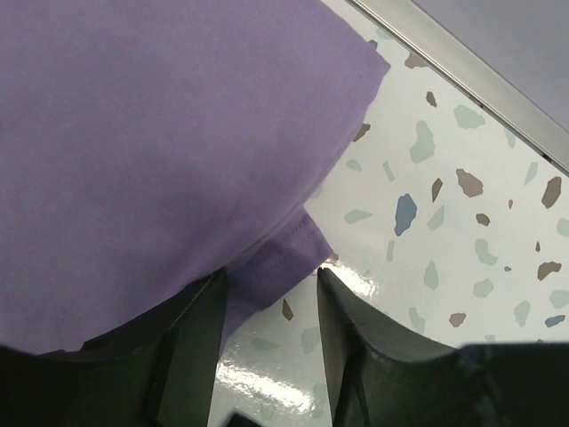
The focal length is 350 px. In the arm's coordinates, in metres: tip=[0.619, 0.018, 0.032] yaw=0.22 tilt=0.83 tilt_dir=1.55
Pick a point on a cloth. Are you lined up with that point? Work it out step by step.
Cloth: pixel (172, 129)
Spot straight below the gripper: (267, 270)
Error right in the picture ≈ -0.040 m
Error up in the picture ≈ 0.057 m
Picture right, in the arm's axes = (cos(yaw), sin(yaw)) = (cos(0.22), sin(0.22)) = (0.976, 0.218)
Picture up, in the arm's axes = (-sin(yaw), cos(yaw)) = (-0.218, 0.976)
Move = error right × picture right + error up × picture up = -0.040 × (0.976, 0.218) + 0.057 × (-0.218, 0.976) = (-0.051, 0.047) m
Goal = tip + move = (0.619, 0.018) + (-0.051, 0.047) = (0.568, 0.065) m
Length of the move = √((-0.051)² + 0.047²) = 0.069 m
Lined up (within 0.02 m)? 0.069 ≥ 0.02, so no
